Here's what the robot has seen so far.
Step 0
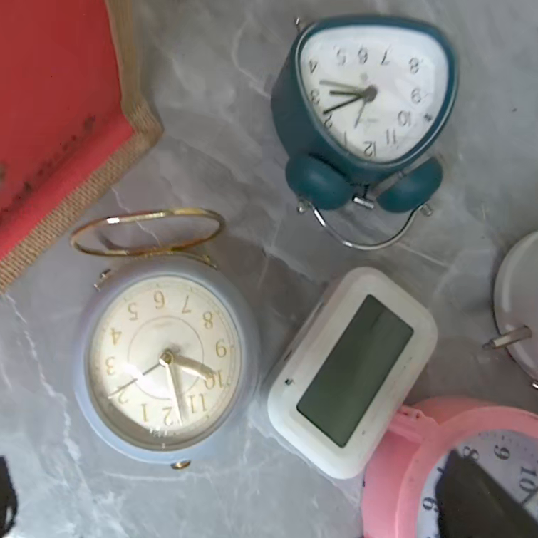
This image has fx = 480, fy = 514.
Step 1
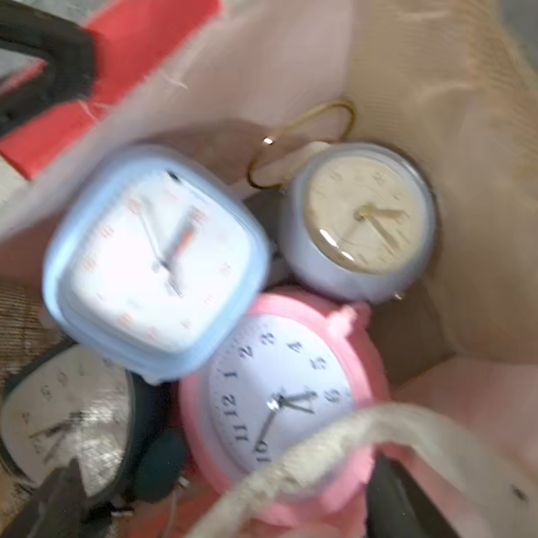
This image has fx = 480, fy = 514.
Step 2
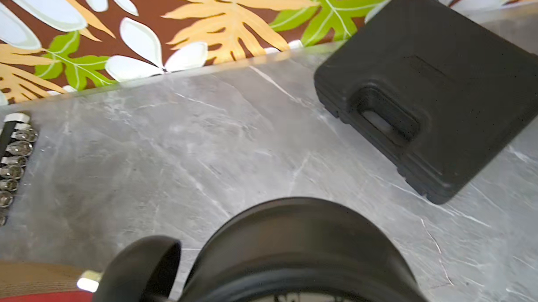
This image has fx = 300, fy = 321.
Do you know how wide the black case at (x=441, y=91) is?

22.6 centimeters

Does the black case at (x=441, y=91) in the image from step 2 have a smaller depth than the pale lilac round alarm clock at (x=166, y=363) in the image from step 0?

no

